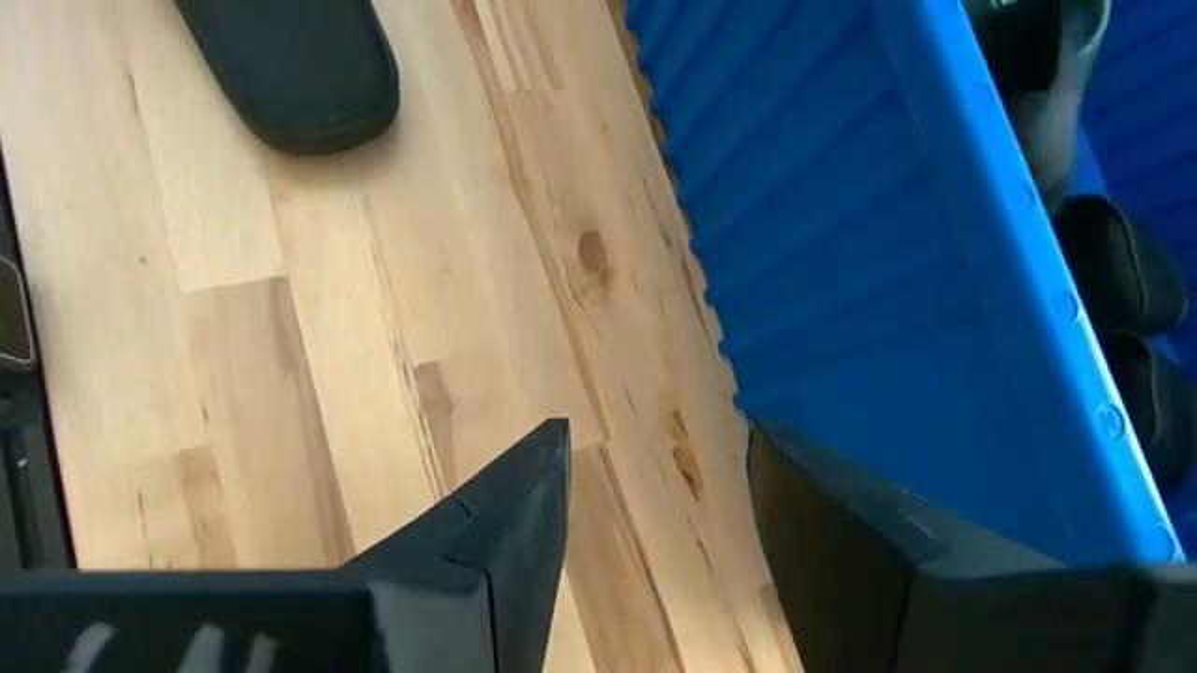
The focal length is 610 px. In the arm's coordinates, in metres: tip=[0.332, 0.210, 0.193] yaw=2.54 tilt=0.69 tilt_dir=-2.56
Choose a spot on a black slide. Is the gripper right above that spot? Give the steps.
Black slide: at (300, 68)
Going straight down, the gripper lands at: (497, 484)
Offset right in the image ~ -0.110 m
Offset up in the image ~ 0.192 m
Image right, in the arm's axes = (cos(yaw), sin(yaw)) = (cos(2.54), sin(2.54)) = (-0.824, 0.566)
Image up, in the arm's axes = (-sin(yaw), cos(yaw)) = (-0.566, -0.824)
Move = offset right * image right + offset up * image up = -0.110 * (-0.824, 0.566) + 0.192 * (-0.566, -0.824) = (-0.018, -0.220) m
Goal = tip + move = (0.332, 0.210) + (-0.018, -0.220) = (0.314, -0.010) m
Length of the move = sqrt((-0.018)**2 + (-0.220)**2) = 0.221 m
Lined up (within 0.02 m)? 0.221 >= 0.02, so no
